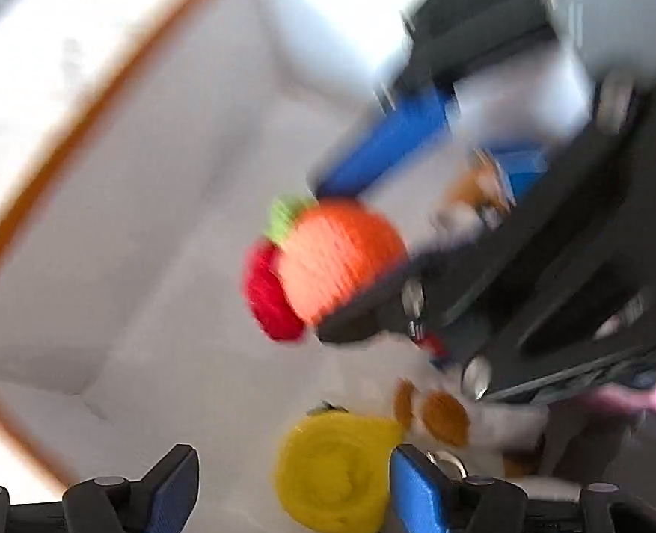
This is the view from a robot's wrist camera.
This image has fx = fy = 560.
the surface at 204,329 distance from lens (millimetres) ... 252
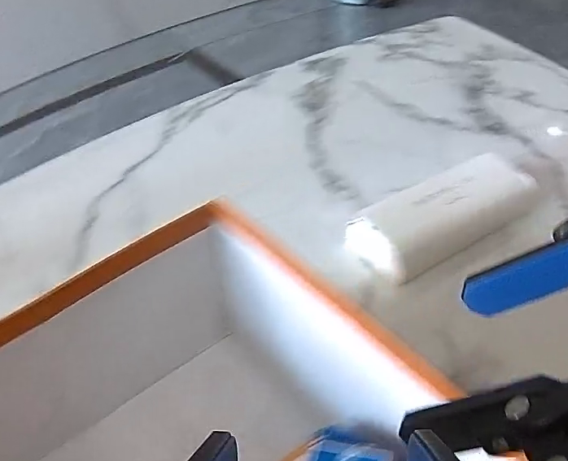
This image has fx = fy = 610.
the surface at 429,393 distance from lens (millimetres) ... 245
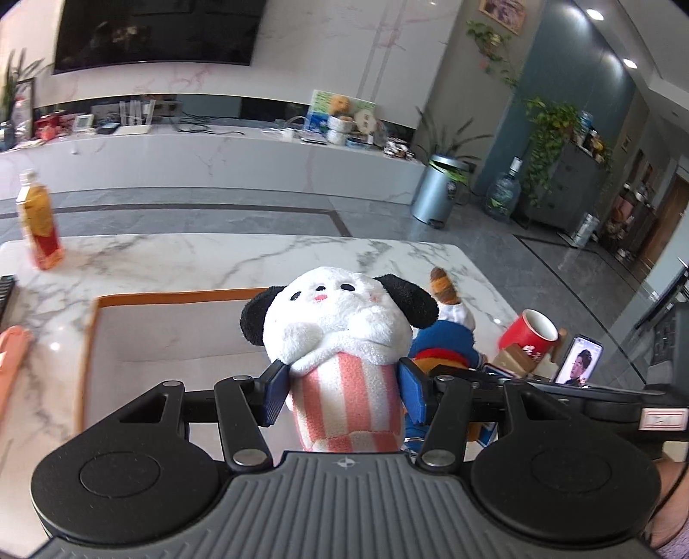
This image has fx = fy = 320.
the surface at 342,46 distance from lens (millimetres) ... 1498
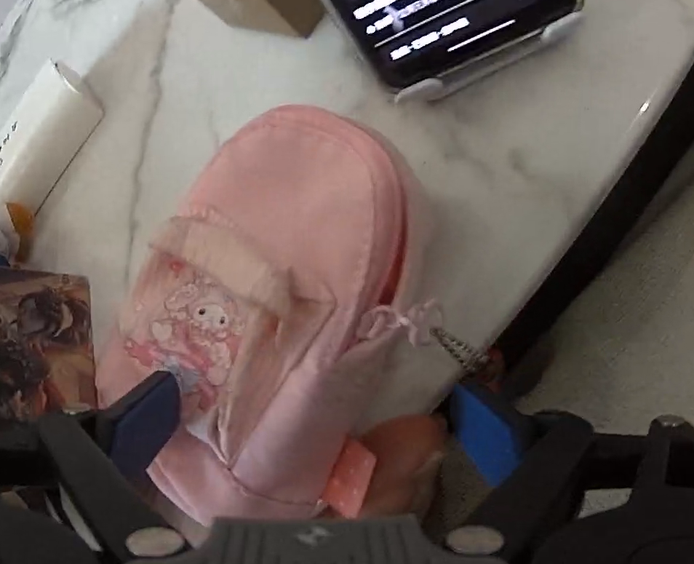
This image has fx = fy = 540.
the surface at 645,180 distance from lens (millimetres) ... 153
